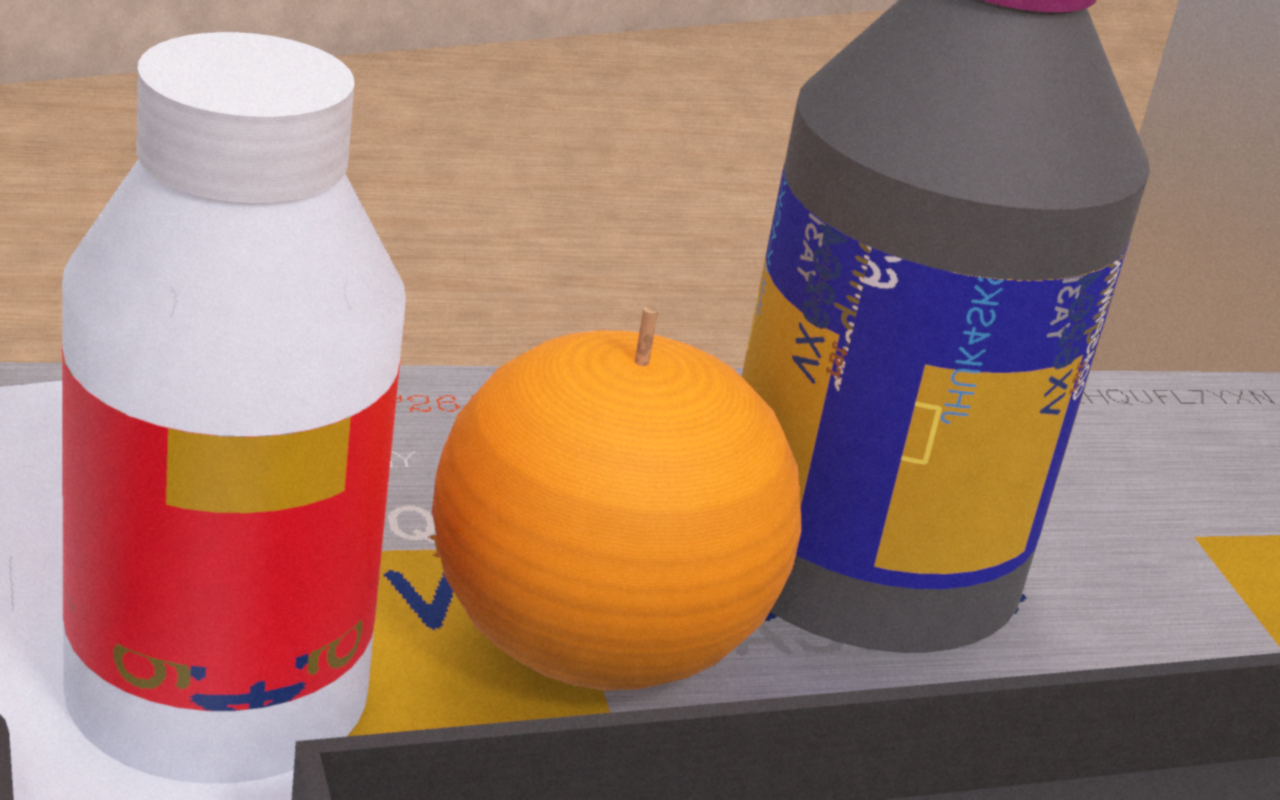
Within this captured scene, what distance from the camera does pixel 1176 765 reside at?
35.0 centimetres

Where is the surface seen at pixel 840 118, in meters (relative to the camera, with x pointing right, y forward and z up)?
(0.034, 0.337, 0.048)

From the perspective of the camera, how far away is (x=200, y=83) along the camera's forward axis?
0.28m

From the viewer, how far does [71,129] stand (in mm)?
2654

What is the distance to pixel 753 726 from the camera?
0.31m

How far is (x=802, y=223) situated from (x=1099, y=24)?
348.4cm

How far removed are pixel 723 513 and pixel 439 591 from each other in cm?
7.2

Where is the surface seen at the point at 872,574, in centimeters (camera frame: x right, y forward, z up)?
(4.3, 36.4, -3.2)

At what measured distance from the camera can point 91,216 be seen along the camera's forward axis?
8.043 feet

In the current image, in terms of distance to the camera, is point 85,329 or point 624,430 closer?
point 85,329

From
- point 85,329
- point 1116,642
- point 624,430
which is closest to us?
point 85,329

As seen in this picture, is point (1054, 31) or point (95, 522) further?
point (1054, 31)

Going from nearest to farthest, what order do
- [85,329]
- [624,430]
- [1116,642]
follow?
1. [85,329]
2. [624,430]
3. [1116,642]

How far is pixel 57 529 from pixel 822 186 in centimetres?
15.4

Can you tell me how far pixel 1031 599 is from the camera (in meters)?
0.39

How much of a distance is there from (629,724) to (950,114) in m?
0.11

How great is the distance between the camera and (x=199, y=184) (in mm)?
274

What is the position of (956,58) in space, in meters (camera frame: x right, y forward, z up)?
(0.052, 0.328, 0.056)

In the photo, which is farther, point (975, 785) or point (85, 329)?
point (975, 785)

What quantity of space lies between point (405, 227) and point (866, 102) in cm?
224.8

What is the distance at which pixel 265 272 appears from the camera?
0.911 feet

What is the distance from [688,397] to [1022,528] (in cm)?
7.9

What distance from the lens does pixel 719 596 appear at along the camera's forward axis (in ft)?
1.06
